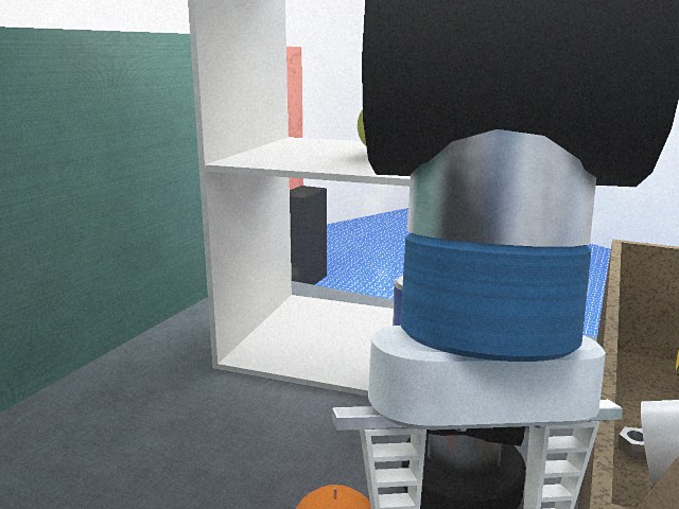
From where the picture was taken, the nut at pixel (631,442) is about 66.9 centimeters away.
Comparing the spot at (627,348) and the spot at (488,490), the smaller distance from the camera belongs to the spot at (488,490).
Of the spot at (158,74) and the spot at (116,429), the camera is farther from the spot at (158,74).
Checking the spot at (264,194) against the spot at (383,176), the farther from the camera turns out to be the spot at (264,194).
